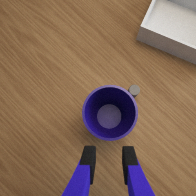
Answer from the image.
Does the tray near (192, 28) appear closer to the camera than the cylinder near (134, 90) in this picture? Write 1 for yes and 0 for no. 0
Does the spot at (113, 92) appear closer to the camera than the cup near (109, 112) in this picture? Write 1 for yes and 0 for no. 1
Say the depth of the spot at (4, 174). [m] 0.267 m
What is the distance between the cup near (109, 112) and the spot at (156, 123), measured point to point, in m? 0.085 m
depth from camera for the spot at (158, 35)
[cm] 25.7 cm
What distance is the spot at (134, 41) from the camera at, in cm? 29.7 cm
